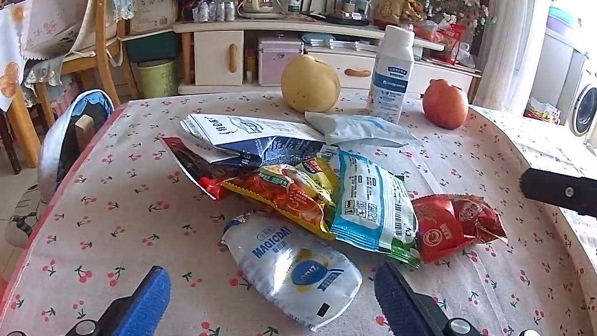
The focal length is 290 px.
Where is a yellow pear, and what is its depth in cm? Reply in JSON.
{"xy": [310, 83], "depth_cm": 34.1}
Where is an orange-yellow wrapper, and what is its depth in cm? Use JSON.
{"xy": [290, 196], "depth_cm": 19.0}
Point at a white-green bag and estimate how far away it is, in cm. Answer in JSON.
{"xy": [374, 203], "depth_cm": 20.0}
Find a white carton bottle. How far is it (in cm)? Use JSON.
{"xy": [390, 75], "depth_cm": 32.6}
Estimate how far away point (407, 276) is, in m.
0.185
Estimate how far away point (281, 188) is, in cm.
19.2
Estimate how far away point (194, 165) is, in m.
0.205
